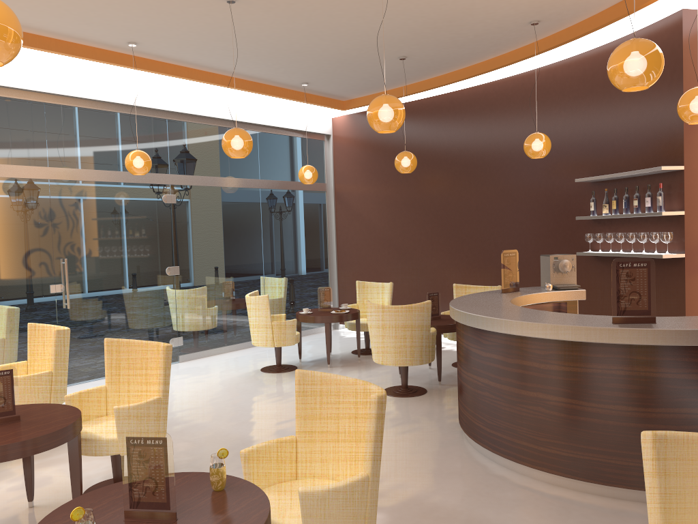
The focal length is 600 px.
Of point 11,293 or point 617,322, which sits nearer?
point 617,322

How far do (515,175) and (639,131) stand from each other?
195 cm

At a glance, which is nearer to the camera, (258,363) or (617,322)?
(617,322)

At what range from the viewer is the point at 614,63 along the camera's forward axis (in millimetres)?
3433

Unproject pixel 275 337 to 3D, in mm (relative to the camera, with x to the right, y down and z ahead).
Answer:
(-912, 938, 7524)

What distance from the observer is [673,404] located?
143 inches

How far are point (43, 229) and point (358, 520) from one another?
235 inches

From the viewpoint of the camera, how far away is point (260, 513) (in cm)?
230

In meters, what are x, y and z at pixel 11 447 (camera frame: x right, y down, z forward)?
(-1.80, 0.99, 3.22)

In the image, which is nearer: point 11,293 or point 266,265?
point 11,293

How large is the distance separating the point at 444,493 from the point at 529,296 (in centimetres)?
234

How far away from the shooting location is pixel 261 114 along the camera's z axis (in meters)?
9.54

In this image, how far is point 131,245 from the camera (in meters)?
7.96

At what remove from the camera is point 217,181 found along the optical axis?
354 inches

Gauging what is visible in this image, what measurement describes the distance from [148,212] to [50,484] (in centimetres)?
445

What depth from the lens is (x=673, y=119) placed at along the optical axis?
6.07 meters

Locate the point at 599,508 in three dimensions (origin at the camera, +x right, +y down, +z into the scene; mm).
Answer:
(1528, 1503, 3688)

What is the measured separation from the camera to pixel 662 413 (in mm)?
3648

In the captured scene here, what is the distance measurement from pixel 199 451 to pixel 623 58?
4151mm

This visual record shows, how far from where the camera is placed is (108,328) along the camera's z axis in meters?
7.73

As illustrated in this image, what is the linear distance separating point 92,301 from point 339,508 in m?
5.95

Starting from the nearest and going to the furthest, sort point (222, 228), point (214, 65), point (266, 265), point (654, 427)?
1. point (654, 427)
2. point (214, 65)
3. point (222, 228)
4. point (266, 265)

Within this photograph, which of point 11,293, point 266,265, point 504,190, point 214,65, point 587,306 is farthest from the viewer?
point 266,265
